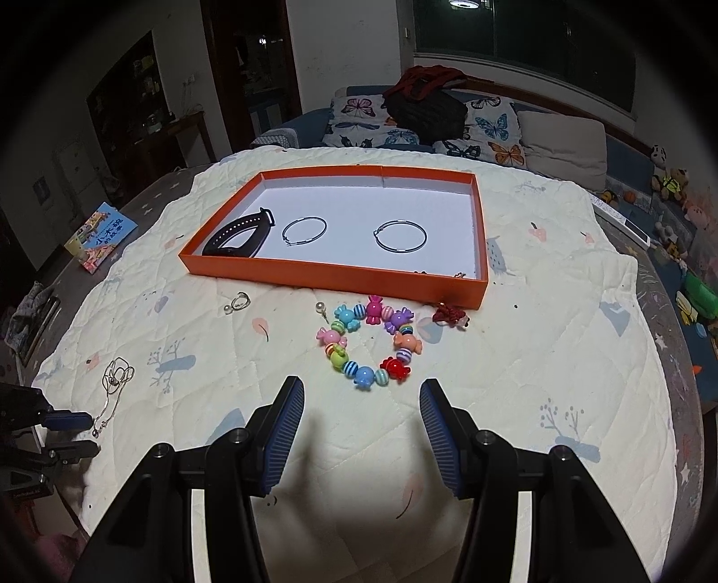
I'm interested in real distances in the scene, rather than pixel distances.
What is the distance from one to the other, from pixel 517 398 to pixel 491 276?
0.10m

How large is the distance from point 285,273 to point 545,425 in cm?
19.6

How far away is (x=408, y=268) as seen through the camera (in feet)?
0.66

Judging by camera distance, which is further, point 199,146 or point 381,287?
point 199,146

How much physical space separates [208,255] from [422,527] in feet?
0.83

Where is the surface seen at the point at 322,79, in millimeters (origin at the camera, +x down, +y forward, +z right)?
(-1381, 1210, -220)

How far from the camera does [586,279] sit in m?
0.18

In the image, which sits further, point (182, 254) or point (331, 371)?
point (182, 254)

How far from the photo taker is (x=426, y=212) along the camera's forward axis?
0.805ft

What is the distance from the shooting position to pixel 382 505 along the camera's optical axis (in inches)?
4.16

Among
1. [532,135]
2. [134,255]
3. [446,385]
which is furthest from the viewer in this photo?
[532,135]

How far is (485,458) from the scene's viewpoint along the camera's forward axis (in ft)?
0.22

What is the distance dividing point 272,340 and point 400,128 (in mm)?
1359

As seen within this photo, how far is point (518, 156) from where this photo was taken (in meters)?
1.01

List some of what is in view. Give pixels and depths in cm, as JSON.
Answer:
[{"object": "pearl stud", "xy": [321, 308], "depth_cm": 18.3}, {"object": "red charm", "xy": [449, 315], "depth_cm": 16.5}]

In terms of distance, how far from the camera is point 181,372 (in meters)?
0.16

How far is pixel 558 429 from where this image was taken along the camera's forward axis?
0.12m

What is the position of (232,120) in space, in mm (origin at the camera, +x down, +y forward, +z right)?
(-1546, 1674, -1030)
